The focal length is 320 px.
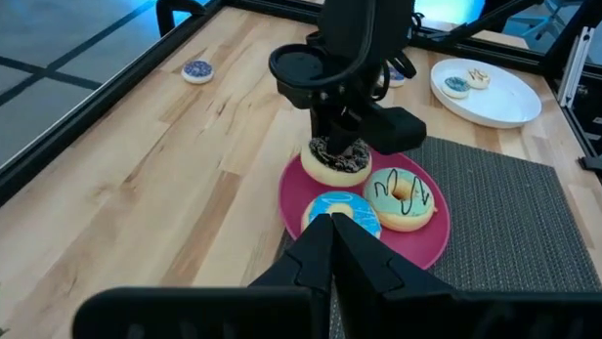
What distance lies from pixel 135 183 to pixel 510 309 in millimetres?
402

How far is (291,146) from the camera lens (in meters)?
0.44

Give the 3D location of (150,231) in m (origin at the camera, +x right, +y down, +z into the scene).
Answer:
(-0.159, 0.065, 0.332)

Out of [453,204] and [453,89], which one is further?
[453,89]

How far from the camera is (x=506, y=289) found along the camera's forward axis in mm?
345

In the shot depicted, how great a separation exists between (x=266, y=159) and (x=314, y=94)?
0.550 feet

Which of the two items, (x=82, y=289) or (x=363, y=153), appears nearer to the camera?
(x=82, y=289)

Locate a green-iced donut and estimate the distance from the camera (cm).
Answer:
(402,198), 36.4 cm

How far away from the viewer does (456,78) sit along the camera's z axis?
582 mm

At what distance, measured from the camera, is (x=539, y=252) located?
0.37m

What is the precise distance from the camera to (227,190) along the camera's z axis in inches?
14.95

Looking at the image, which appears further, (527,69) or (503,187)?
(527,69)

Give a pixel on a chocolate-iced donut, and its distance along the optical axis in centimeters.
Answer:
(338, 162), 34.7 centimeters

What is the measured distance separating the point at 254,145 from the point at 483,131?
375 mm

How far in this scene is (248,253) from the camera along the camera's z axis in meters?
0.33

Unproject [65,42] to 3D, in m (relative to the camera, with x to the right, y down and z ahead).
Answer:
(-1.583, -0.855, 2.139)

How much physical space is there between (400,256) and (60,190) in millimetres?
407

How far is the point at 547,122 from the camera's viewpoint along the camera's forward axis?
22.03 inches

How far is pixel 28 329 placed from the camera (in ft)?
0.86
